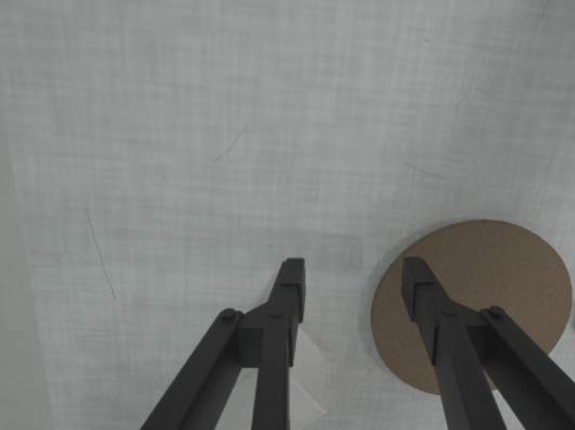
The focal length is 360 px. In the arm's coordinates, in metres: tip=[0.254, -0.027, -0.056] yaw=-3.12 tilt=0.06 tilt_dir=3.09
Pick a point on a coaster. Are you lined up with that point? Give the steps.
Coaster: at (477, 282)
Going straight down, the gripper lands at: (350, 261)
Offset right in the picture ~ 0.060 m
Offset up in the picture ~ -0.011 m
Picture right, in the arm's axes = (cos(yaw), sin(yaw)) = (cos(-3.12), sin(-3.12)) = (-1.000, -0.022)
Picture up, in the arm's axes = (-sin(yaw), cos(yaw)) = (0.022, -1.000)
Move = offset right * picture right + offset up * picture up = 0.060 * (-1.000, -0.022) + (-0.011) * (0.022, -1.000) = (-0.060, 0.010) m
Target = tip + move = (0.254, -0.027) + (-0.060, 0.010) = (0.194, -0.017) m
Distance to move = sqrt((-0.060)**2 + 0.010**2) = 0.061 m
Lined up (within 0.02 m)? 0.061 >= 0.02, so no
